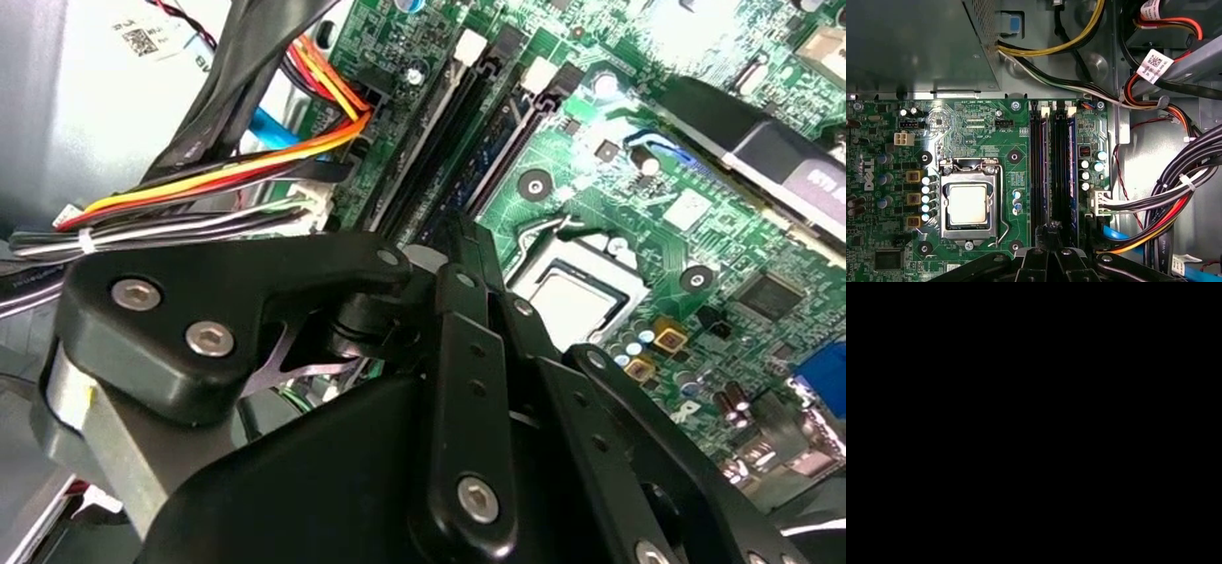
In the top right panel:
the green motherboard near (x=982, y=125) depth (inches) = 7.8
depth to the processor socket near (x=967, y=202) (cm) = 18.9
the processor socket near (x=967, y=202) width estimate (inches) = 1.8
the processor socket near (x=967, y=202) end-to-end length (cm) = 6.7
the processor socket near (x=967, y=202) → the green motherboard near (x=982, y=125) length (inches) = 2.5
